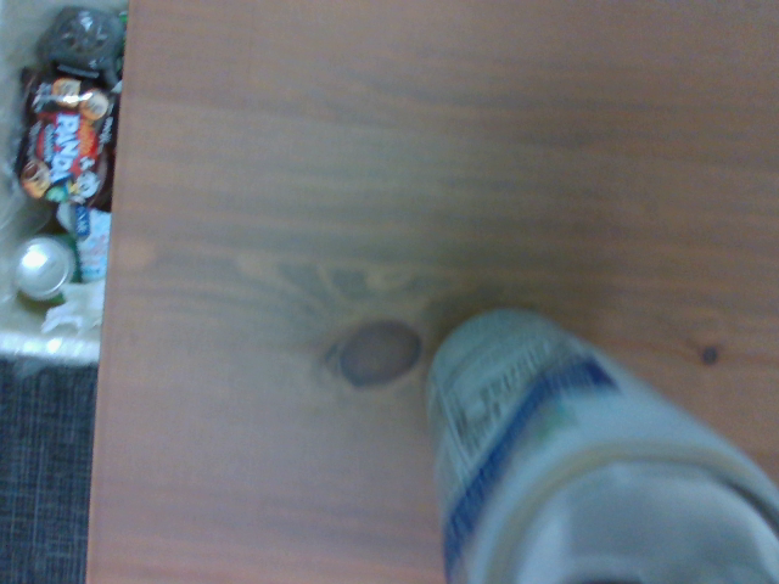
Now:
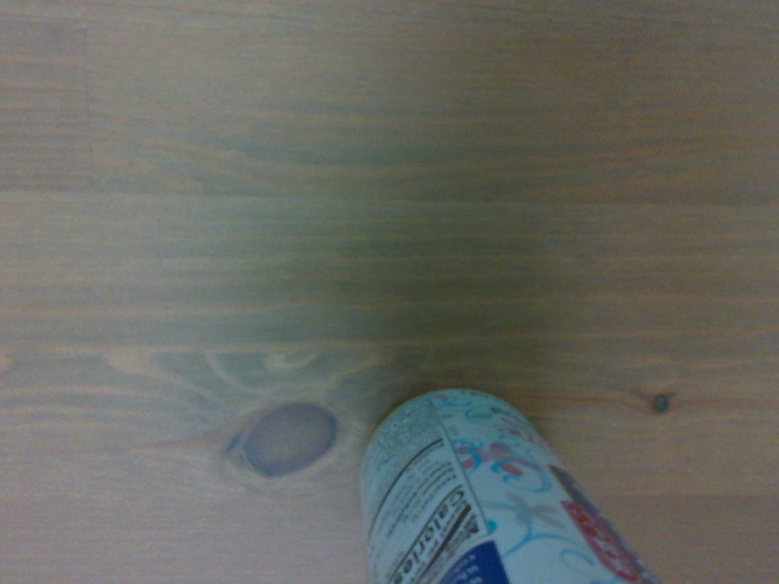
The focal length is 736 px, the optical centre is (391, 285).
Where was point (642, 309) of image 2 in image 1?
[699, 260]
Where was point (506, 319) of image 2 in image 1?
[576, 257]
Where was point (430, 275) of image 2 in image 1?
[512, 211]
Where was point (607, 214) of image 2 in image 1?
[675, 172]
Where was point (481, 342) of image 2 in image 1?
[551, 276]
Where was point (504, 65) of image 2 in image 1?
[595, 32]
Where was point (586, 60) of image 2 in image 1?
[667, 34]
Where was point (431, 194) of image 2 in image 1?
[520, 139]
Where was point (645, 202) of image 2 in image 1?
[710, 164]
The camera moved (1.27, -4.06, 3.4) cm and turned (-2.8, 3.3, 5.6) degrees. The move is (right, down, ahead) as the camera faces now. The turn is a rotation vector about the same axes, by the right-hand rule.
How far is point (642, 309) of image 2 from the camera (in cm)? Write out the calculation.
In image 1: (699, 260)
Lens distortion: small
Without the rotation = (699, 260) rotated by (2.8, -3.3, -5.6) degrees = (646, 197)
Disparity in y = 197 − 309 = -112 px
Pixels from centre = 197 − 285 = -88 px
Depth = (focal length × move down − pixels from centre × move ahead) ÷ disparity = (736 × (-4.06) − (-88) × 3.4) ÷ (-112) = (-2988.16 − (-299.2)) ÷ (-112) = -2688.96 ÷ (-112) = 24.0 cm
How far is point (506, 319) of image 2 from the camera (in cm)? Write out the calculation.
In image 1: (576, 257)
Lens distortion: small
Without the rotation = (576, 257) rotated by (2.8, -3.3, -5.6) degrees = (527, 206)
Disparity in y = 206 − 319 = -113 px
Pixels from centre = 206 − 285 = -79 px
Depth = (focal length × move down − pixels from centre × move ahead) ÷ disparity = (736 × (-4.06) − (-79) × 3.4) ÷ (-113) = (-2988.16 − (-268.6)) ÷ (-113) = -2719.56 ÷ (-113) = 24.1 cm
